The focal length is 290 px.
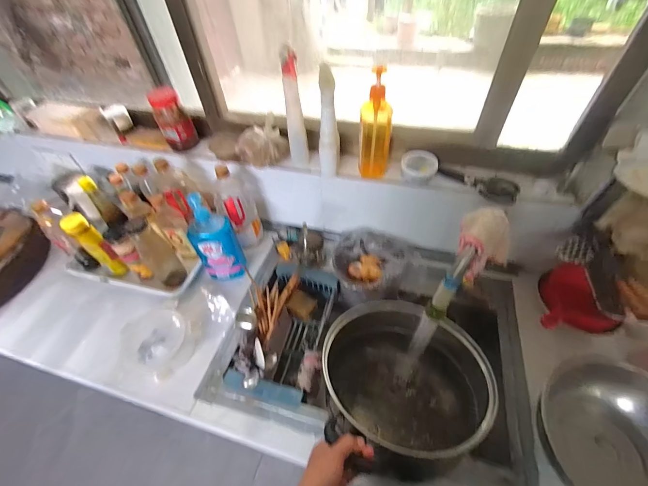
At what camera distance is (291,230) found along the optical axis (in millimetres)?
971

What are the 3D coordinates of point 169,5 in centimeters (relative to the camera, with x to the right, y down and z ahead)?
(-36.9, -56.8, 70.5)

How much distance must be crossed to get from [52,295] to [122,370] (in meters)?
0.43

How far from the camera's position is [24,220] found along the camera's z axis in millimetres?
977

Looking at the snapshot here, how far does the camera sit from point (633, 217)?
0.55 metres

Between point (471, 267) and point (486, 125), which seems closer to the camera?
point (471, 267)

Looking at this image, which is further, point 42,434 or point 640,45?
point 42,434

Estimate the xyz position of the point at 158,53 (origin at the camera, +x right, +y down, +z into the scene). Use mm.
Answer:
(-488, -557, 867)

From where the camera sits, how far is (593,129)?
651 mm

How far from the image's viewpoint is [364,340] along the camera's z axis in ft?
2.36

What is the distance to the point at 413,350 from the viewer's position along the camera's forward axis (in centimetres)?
69.6

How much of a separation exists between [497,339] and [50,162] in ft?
5.82

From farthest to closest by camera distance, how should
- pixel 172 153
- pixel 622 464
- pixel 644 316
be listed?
pixel 172 153, pixel 622 464, pixel 644 316

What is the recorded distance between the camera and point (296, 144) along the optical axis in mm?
790

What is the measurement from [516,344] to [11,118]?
186.5cm

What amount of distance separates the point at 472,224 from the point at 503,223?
0.05 m

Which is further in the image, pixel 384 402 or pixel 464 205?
pixel 464 205

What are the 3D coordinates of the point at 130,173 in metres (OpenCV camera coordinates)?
(-0.601, -0.216, 0.915)

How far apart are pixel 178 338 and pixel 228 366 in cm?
13.9

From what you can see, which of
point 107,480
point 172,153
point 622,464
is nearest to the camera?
point 622,464

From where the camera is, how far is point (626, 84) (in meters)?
0.58

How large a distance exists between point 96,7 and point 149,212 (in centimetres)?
183.1

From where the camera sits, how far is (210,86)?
0.84m
